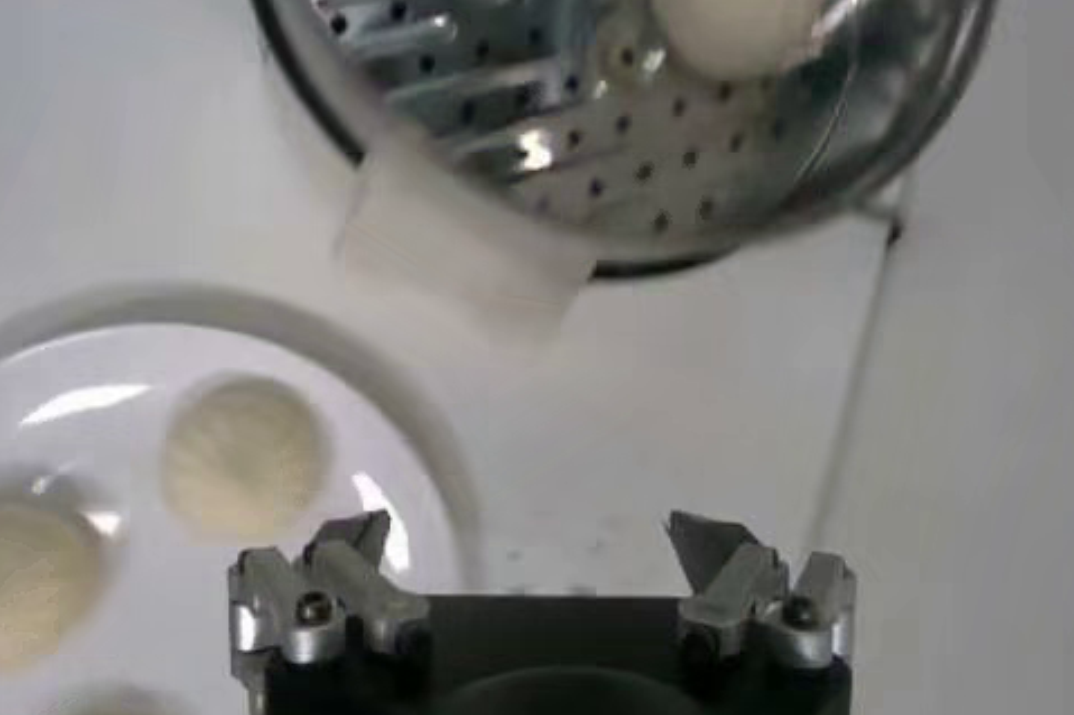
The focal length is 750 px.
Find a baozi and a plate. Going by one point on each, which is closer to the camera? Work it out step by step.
Baozi: pixel (736, 3), depth ≈ 30.2 cm
Plate: pixel (66, 366), depth ≈ 36.9 cm
Depths: 30.2 < 36.9
Closer: baozi
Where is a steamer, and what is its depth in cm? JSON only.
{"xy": [512, 95], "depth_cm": 31.0}
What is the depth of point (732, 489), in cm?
49.3
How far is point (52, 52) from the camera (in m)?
0.395
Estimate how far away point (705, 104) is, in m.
0.334
